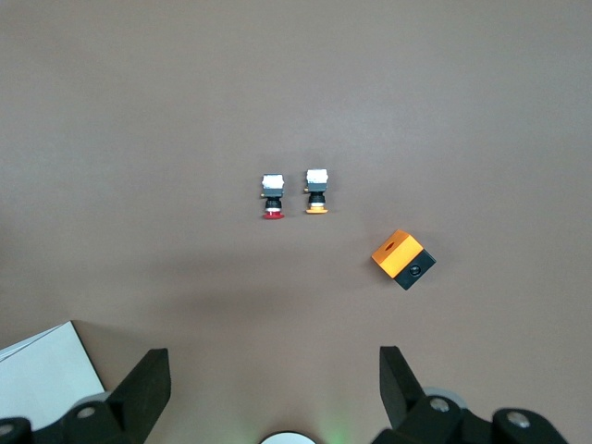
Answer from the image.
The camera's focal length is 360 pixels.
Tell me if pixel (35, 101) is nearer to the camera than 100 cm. yes
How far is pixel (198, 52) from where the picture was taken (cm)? Its depth is about 63 cm.
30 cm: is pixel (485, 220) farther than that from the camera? yes
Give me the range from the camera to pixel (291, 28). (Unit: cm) 62 cm, roughly.
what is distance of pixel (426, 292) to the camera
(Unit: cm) 68 cm.
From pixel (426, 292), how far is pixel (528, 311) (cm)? Close to 20 cm.
